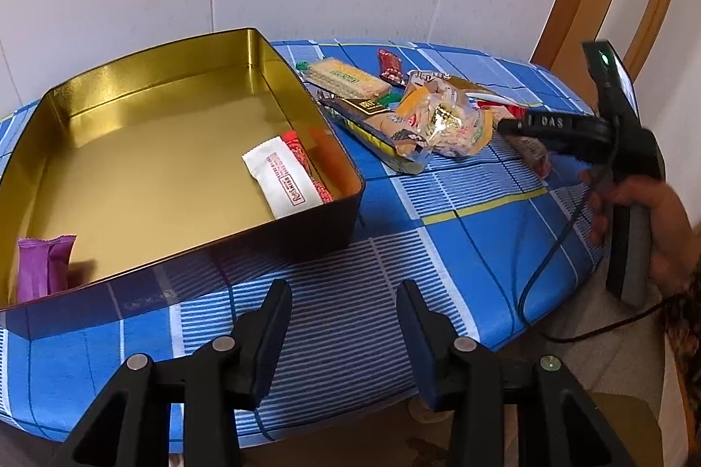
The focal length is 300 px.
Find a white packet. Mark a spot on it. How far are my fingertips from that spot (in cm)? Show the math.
Where the fingertips would meet: at (343, 283), depth ≈ 13.1 cm
White packet: at (282, 179), depth ≈ 19.9 cm
Forward = object depth - fingertip depth = 19.9 - 13.1 = 6.8 cm
Right of the fingertips ≈ -4.2 cm
Down from the fingertips ≈ -5.3 cm
Straight-line distance = sqrt(forward^2 + right^2 + down^2) = sqrt(6.8^2 + (-4.2)^2 + (-5.3)^2) = 9.6 cm
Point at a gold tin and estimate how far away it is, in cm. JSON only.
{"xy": [156, 62], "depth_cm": 26.5}
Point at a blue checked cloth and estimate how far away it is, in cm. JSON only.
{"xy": [447, 257], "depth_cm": 20.1}
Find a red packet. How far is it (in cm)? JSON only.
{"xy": [302, 155], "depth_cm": 21.9}
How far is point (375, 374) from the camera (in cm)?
14.5
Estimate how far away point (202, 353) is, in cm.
7.0
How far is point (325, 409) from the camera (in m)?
0.130
